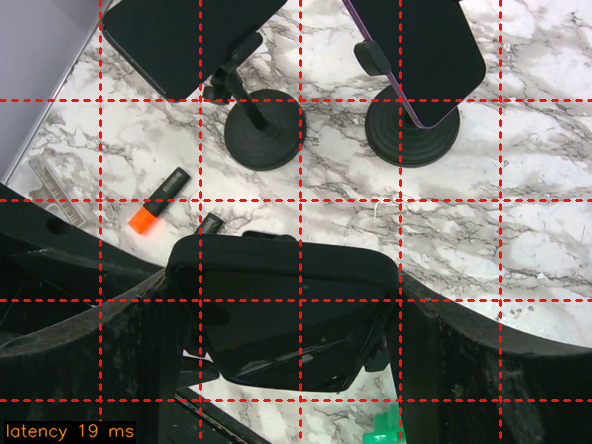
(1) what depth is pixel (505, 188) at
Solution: 41.7 cm.
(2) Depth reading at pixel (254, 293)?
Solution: 11.4 cm.
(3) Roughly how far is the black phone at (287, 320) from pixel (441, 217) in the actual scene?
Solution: 34.6 cm.
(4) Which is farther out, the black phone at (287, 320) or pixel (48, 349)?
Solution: The black phone at (287, 320).
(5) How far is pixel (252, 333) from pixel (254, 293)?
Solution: 3.5 cm.
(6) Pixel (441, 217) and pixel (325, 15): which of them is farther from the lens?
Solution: Pixel (325, 15).
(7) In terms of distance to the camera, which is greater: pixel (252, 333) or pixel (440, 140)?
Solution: Pixel (440, 140).
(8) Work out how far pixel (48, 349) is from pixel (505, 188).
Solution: 45.8 cm.
